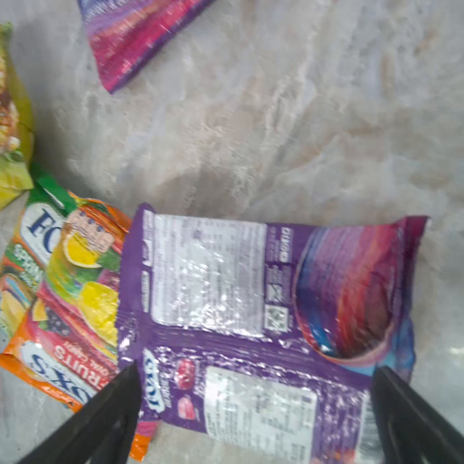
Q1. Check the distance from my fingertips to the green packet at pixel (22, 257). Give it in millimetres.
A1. 227

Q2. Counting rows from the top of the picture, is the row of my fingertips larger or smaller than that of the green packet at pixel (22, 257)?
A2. larger

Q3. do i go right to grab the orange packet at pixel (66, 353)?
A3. no

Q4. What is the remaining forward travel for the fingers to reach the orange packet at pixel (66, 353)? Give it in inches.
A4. 2.5

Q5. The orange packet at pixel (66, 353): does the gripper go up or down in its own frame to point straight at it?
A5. down

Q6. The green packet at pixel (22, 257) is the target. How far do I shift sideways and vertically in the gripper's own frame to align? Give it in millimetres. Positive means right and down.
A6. (-189, 25)

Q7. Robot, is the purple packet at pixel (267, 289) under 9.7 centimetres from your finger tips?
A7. yes

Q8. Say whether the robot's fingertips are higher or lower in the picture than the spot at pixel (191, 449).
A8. higher

